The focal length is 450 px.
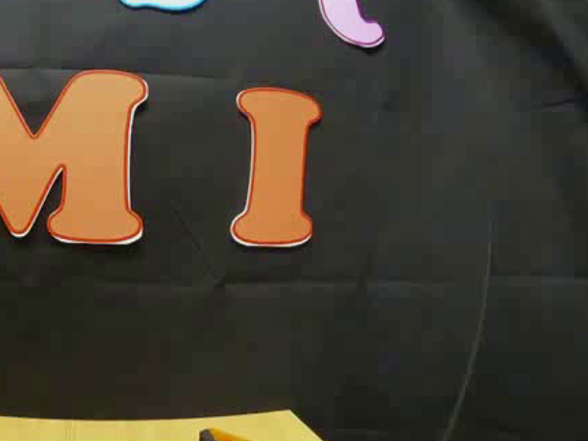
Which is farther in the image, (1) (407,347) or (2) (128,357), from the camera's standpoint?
(1) (407,347)

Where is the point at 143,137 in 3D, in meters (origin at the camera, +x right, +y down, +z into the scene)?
(-0.212, -0.140, 0.602)

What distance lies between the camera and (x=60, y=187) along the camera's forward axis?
54.5 centimetres

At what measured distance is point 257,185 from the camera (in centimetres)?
69.1

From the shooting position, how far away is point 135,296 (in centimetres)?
61.1

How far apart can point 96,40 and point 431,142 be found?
2.172 ft

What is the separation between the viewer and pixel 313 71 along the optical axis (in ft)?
2.43

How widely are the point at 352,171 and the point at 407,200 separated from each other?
0.14 m

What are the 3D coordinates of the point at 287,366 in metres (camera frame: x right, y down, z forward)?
(0.005, 0.286, 0.749)

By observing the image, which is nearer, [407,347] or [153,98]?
[153,98]

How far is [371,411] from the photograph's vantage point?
855 millimetres

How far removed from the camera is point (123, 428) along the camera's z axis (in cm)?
59.8

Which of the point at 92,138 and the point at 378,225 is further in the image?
the point at 378,225

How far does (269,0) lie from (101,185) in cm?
48.2

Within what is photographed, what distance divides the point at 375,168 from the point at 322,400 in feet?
1.61

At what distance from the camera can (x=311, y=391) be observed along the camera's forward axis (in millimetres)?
782

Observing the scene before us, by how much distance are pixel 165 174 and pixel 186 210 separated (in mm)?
70

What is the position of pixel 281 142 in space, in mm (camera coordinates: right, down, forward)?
(-14, -140, 709)

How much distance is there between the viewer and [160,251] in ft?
2.05

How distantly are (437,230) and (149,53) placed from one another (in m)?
0.65

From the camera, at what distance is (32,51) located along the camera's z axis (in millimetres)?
515
